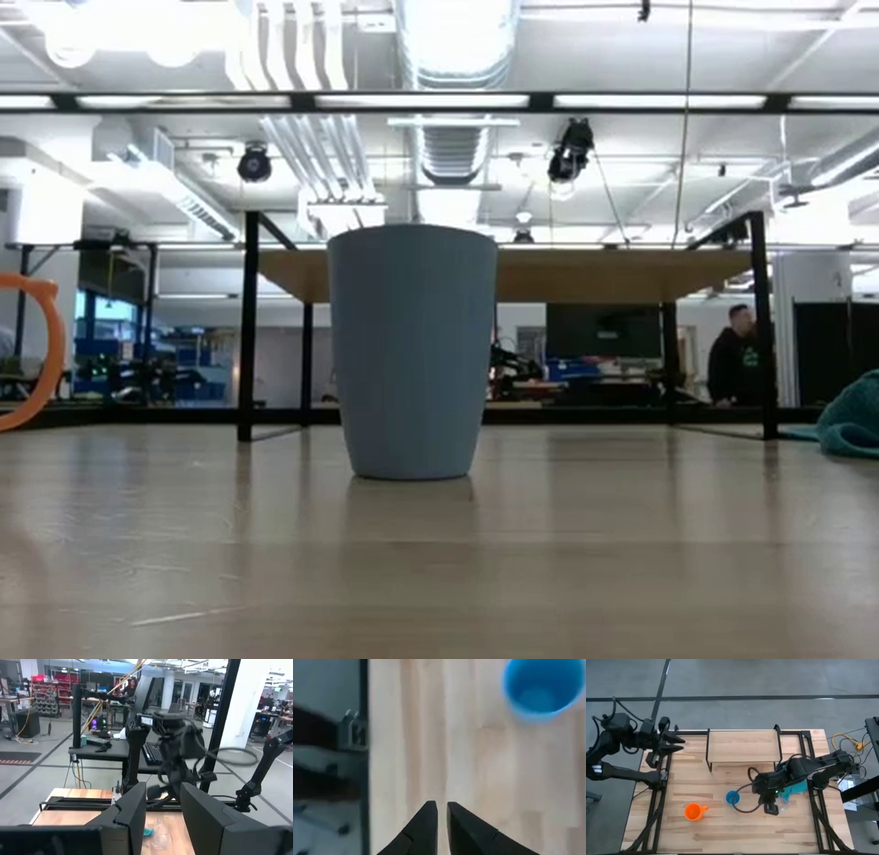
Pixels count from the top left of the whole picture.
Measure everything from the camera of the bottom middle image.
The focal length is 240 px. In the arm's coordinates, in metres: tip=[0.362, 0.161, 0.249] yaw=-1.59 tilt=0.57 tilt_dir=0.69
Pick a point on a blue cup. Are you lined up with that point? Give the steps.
Blue cup: pixel (545, 678)
Where the gripper would land: (500, 794)
Gap right in the picture ≈ 0.061 m
Gap up in the picture ≈ 0.151 m
Picture right, in the arm's axes = (cos(yaw), sin(yaw)) = (cos(-1.59), sin(-1.59)) = (-0.019, -1.000)
Picture up, in the arm's axes = (-sin(yaw), cos(yaw)) = (1.000, -0.019)
Move = gap right × picture right + gap up × picture up = 0.061 × (-0.019, -1.000) + 0.151 × (1.000, -0.019) = (0.150, -0.064) m
New position = tip + move = (0.362, 0.161) + (0.150, -0.064) = (0.512, 0.097) m
Distance to move = √(0.150² + (-0.064)²) = 0.163 m
Lined up (within 0.02 m)? 0.163 ≥ 0.02, so no
